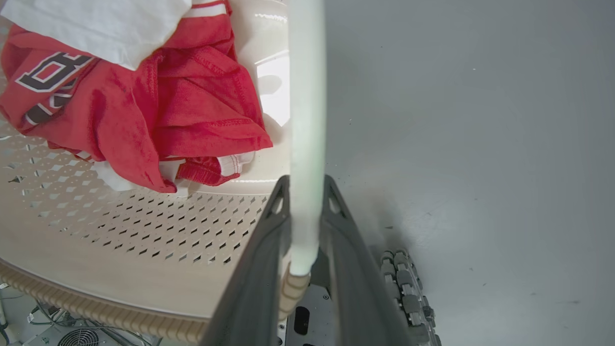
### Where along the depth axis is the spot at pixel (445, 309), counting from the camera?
0.461 m

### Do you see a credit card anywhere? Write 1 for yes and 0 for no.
0

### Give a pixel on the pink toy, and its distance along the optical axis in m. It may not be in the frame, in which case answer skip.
skip

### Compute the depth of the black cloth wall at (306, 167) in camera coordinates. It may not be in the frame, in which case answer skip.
skip

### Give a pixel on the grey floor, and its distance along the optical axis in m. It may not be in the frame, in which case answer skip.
(485, 115), 0.371 m

